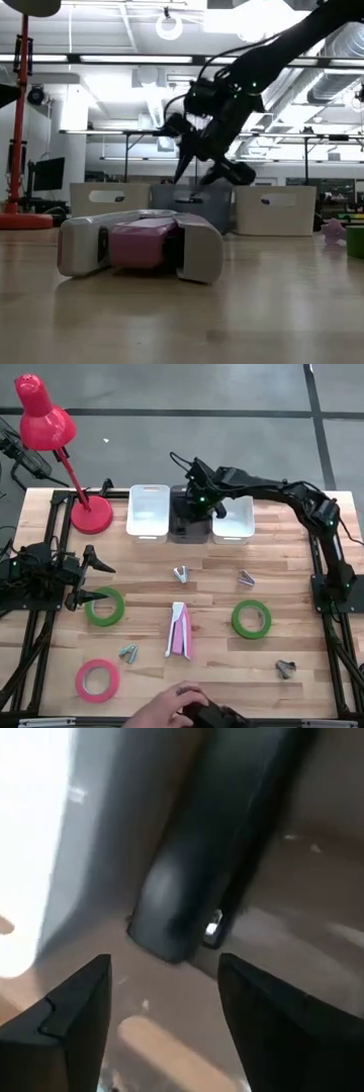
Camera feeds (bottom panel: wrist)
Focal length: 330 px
### Follow the gripper's pointing line: does it get within 1.2 cm of the dark stapler seen at <203, 880>? Yes or no?
No.

### How far does the TCP still need to travel forward to reach the level of the dark stapler seen at <203, 880>? I need it in cm. Number only.
2.7

